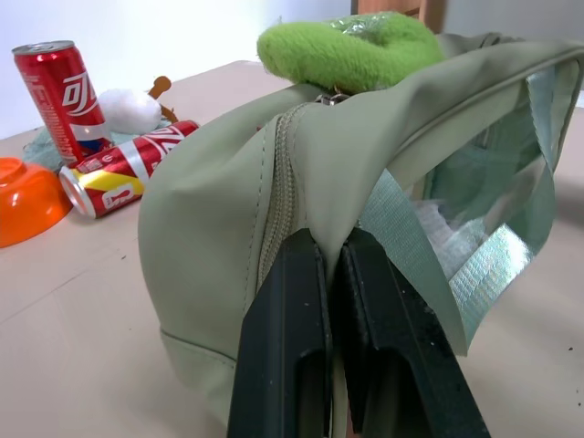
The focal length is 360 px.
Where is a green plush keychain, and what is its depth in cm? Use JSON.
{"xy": [356, 54], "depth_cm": 13.4}
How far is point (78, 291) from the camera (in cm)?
26.4
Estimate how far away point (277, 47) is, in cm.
13.7
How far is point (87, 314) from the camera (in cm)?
24.5
